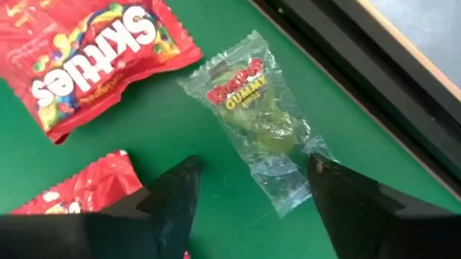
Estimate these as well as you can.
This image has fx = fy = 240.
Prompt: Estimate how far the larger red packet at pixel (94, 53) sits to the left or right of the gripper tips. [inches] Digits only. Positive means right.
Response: -2.6

